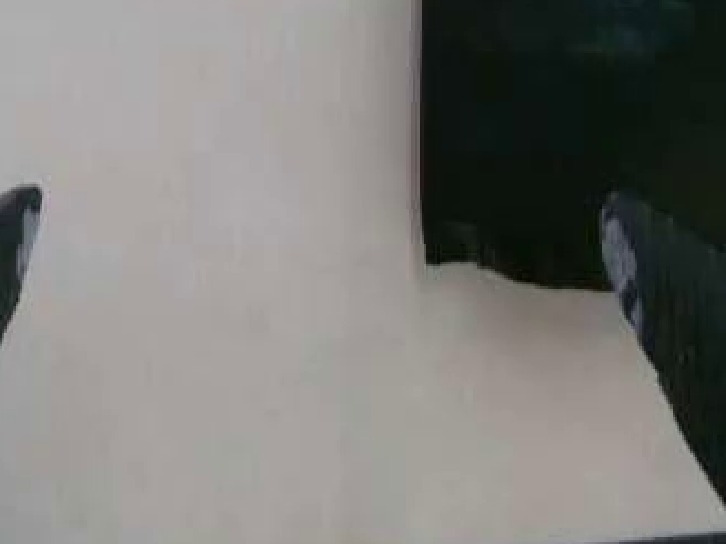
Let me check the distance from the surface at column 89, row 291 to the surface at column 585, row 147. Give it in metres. Around 0.363 m.
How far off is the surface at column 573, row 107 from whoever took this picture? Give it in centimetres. The surface at column 573, row 107 sits about 48.3 cm away.
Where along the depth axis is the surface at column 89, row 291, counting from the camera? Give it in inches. Its depth is about 20.9 in.
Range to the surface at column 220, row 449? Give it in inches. 24.0 in from the camera.
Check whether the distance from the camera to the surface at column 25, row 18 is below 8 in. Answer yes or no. No
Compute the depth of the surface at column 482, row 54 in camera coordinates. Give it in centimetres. Depth: 47.0 cm.
